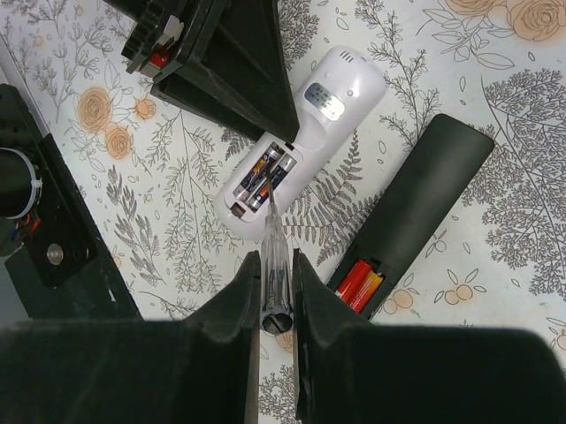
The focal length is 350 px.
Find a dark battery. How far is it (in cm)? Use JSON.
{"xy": [271, 155], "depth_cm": 22.9}
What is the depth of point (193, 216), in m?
0.275
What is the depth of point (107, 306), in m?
0.312
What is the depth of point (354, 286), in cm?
22.4
